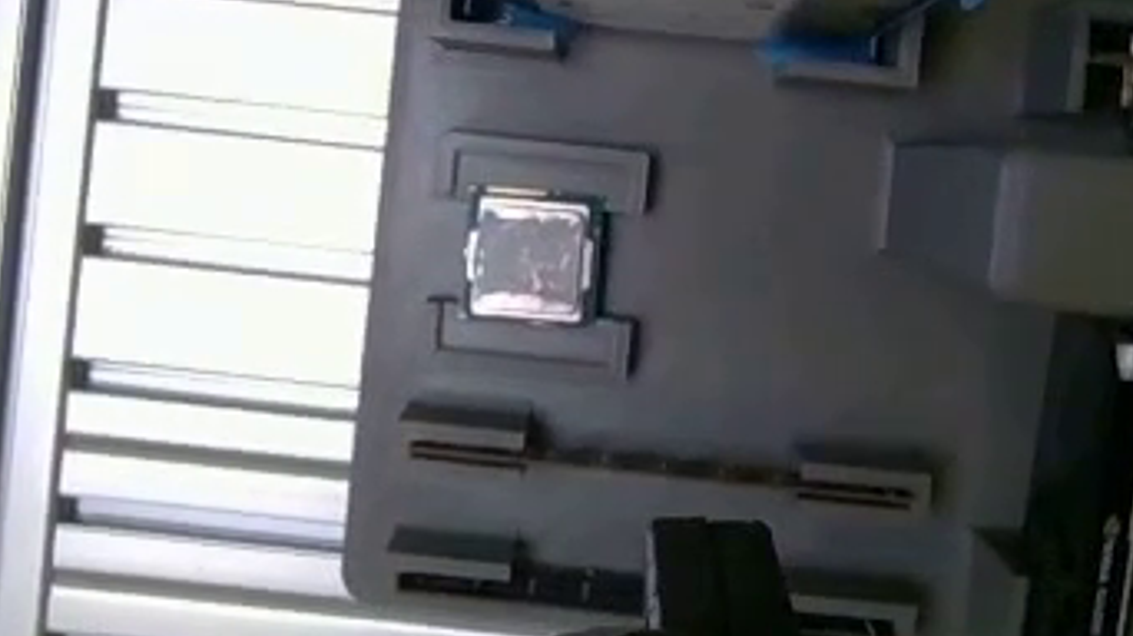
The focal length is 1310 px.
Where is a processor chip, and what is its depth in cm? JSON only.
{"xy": [528, 243], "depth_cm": 35.9}
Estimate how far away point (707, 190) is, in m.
0.37
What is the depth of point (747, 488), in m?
0.37
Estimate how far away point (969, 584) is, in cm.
37.1
